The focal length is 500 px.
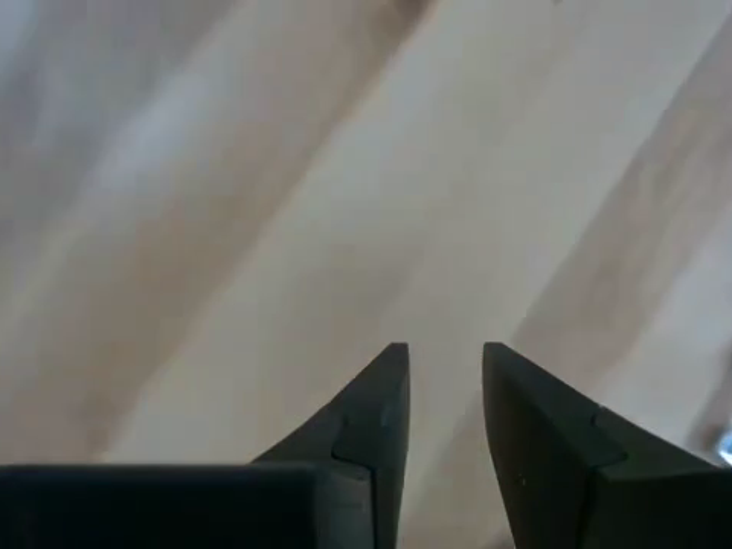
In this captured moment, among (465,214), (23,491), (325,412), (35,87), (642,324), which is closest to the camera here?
(23,491)

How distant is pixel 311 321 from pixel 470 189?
67mm

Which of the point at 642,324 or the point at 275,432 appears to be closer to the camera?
the point at 275,432

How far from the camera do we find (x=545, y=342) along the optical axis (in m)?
0.17

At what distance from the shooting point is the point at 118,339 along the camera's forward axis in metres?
0.14

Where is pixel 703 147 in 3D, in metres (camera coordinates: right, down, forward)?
(0.133, -0.050, 0.184)

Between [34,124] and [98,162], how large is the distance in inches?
0.67

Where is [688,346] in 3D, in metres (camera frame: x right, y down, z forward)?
(0.131, 0.030, 0.190)

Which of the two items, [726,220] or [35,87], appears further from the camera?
[726,220]

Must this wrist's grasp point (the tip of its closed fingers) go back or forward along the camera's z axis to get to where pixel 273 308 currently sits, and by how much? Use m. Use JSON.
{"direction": "forward", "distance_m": 0.044}

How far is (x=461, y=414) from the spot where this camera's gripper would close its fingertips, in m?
0.07

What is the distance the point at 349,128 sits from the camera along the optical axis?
6.03 inches

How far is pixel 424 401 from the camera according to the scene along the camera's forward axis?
16.6 centimetres

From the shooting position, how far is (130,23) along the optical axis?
13.8 cm

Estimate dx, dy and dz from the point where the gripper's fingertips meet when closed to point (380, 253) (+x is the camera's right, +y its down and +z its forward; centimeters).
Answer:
(-1.4, -2.7, 5.0)

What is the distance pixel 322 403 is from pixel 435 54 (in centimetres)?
11.7

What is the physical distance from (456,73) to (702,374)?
0.16m

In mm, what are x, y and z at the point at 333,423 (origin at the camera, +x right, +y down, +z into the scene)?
(-4, 20, 68)

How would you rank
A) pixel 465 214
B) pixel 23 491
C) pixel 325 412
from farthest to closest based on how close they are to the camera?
pixel 465 214 → pixel 325 412 → pixel 23 491

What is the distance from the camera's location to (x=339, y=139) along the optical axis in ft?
0.50

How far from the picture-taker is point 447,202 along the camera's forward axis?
162 mm

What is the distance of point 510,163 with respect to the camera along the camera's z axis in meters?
0.17

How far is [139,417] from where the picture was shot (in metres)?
0.15

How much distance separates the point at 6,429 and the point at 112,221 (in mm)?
62

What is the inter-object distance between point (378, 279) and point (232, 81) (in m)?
0.07

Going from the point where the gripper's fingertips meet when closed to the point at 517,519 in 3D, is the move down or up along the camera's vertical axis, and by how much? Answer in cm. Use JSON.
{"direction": "down", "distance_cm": 2.1}
